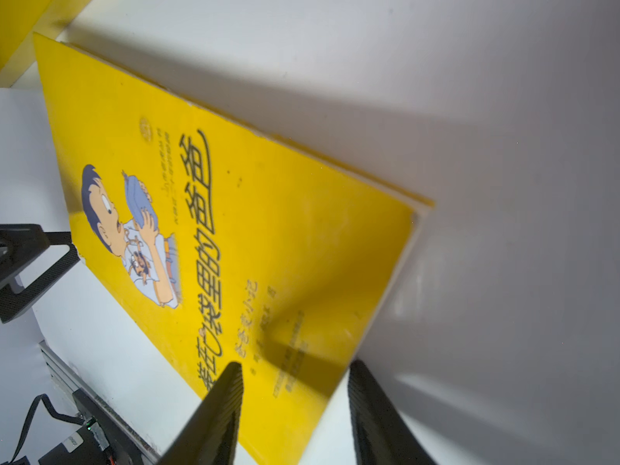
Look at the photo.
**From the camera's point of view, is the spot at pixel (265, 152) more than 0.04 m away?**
Yes.

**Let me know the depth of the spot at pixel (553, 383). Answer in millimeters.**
I'd say 69 mm.

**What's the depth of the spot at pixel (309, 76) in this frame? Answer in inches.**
2.8 in, roughly.

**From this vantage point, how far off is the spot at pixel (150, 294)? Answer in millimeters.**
That's 141 mm.

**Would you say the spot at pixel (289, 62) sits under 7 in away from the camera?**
Yes.

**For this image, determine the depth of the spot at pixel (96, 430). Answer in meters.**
That's 0.336 m.

